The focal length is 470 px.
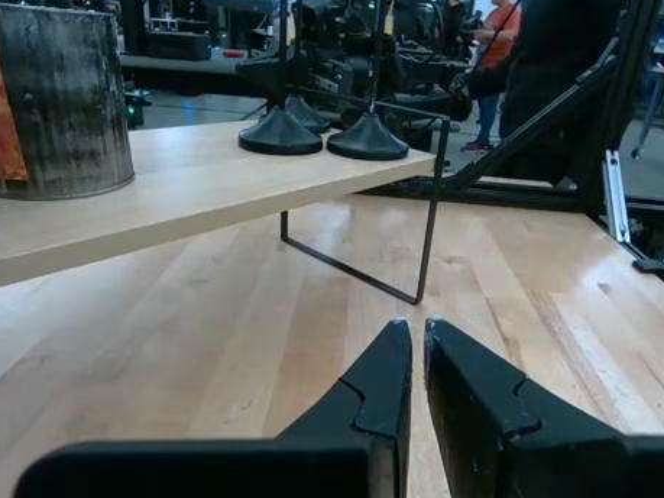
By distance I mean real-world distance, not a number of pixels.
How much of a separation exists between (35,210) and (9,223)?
1.8cm

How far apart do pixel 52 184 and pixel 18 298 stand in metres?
0.244

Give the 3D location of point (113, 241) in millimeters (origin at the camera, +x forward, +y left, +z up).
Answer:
(219, 98, 4)

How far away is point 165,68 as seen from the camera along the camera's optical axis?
1.055m

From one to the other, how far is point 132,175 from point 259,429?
0.176 metres

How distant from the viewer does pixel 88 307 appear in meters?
0.424

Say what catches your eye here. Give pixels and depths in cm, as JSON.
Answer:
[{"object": "bases", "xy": [282, 131], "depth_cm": 37.4}]

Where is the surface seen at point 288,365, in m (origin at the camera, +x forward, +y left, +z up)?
(0.364, 0.032, -0.090)

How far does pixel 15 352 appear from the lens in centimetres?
36.6

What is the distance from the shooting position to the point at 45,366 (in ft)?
1.160

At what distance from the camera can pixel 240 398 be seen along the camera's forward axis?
33.0 centimetres

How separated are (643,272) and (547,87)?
0.417 meters

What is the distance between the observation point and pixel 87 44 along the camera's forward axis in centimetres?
23.7

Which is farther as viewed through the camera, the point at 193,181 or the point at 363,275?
the point at 363,275

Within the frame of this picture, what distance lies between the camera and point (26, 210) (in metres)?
0.236

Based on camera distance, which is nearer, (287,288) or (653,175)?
(287,288)

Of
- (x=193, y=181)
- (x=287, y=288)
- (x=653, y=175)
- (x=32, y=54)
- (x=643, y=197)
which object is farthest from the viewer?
(x=653, y=175)

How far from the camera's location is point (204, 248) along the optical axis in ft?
1.785
